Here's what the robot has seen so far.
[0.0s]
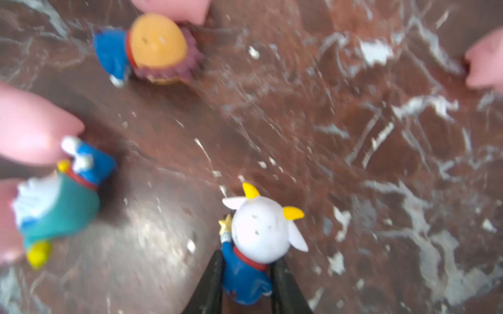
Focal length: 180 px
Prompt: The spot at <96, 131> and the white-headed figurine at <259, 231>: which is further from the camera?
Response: spot at <96, 131>

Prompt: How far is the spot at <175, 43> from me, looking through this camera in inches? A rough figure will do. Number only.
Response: 3

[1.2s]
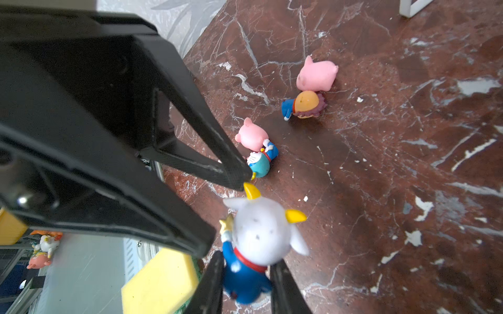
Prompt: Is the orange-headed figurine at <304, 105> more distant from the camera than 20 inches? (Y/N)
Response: N

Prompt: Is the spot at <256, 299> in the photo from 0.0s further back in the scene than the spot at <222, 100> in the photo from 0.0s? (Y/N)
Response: N

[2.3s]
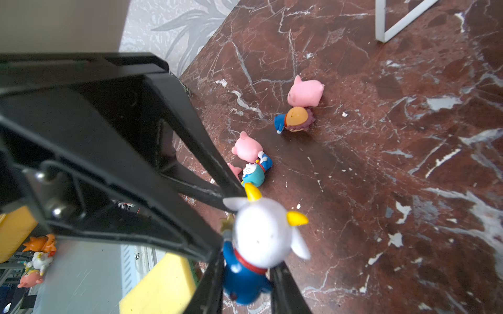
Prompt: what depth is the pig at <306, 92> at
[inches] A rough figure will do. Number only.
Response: 9

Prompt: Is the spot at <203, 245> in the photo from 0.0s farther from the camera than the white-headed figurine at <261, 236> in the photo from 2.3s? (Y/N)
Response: Y

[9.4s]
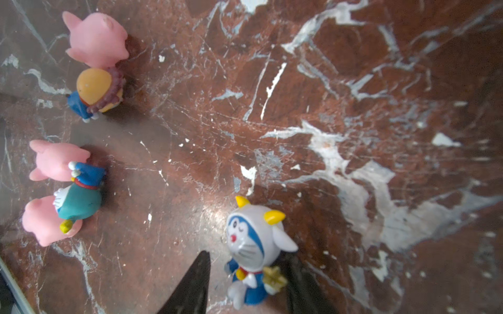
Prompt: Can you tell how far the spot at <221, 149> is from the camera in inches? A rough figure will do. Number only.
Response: 5

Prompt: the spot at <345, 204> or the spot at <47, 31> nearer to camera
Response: spot at <345, 204>

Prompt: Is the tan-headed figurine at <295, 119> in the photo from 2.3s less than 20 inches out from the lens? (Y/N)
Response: Y

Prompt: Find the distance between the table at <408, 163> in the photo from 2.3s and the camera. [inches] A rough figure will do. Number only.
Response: 6

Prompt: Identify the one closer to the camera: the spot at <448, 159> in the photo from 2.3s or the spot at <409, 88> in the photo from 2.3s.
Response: spot at <448, 159> in the photo from 2.3s

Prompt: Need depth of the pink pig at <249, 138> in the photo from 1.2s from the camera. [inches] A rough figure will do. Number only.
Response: 9

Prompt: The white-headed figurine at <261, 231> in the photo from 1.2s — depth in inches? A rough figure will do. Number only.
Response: 3

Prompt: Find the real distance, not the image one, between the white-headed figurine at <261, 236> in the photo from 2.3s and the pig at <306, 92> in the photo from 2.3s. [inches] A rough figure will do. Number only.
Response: 8

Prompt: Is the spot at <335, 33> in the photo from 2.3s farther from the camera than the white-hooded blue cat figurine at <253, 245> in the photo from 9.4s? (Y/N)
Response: Y

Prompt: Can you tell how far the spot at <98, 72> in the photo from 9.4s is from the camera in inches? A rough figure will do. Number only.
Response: 5

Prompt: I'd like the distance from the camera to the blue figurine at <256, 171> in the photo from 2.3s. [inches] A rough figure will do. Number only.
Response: 9

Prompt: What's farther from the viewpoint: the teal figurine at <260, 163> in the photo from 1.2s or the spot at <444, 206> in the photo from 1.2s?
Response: teal figurine at <260, 163> in the photo from 1.2s

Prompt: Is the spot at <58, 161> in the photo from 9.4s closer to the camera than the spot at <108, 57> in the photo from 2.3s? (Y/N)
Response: N

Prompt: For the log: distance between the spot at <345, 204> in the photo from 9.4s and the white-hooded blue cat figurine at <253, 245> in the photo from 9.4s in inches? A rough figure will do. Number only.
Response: 2

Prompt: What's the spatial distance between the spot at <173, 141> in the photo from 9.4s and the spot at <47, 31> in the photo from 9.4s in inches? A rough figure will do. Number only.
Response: 9

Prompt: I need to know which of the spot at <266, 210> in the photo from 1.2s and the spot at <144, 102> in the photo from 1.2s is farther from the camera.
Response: spot at <144, 102> in the photo from 1.2s

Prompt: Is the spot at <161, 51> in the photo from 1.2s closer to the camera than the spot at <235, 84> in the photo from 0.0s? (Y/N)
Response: Y

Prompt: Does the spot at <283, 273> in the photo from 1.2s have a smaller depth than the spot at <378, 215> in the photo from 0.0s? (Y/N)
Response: Y

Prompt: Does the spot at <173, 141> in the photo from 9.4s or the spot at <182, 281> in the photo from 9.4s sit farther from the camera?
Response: spot at <173, 141> in the photo from 9.4s

